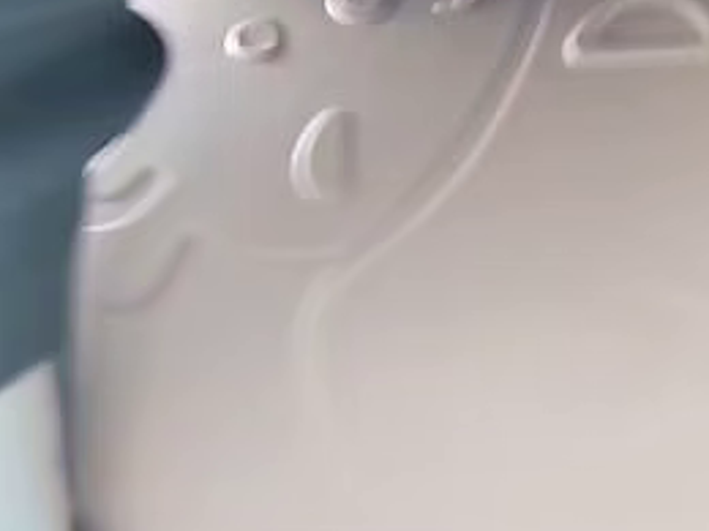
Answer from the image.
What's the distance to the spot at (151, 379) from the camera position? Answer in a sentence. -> In this image, the depth of the spot at (151, 379) is roughly 81 mm.
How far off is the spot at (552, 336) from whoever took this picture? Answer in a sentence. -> The spot at (552, 336) appears at a camera distance of 75 mm.
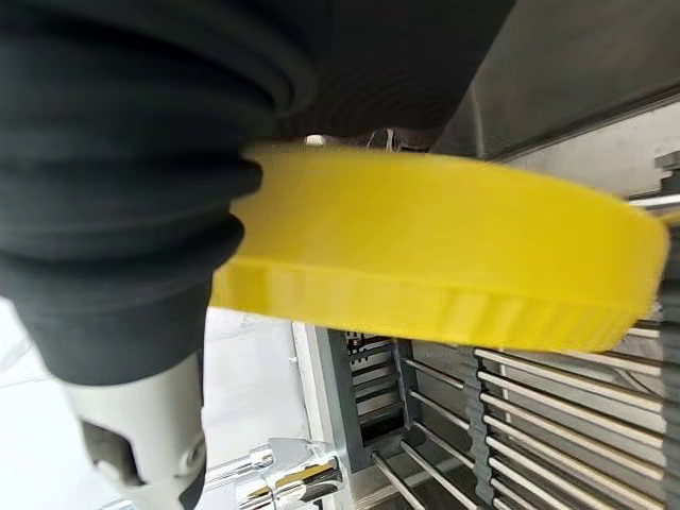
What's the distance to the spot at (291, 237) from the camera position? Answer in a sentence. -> In this image, the depth of the spot at (291, 237) is roughly 84 mm.
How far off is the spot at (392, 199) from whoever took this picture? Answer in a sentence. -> The spot at (392, 199) appears at a camera distance of 76 mm.
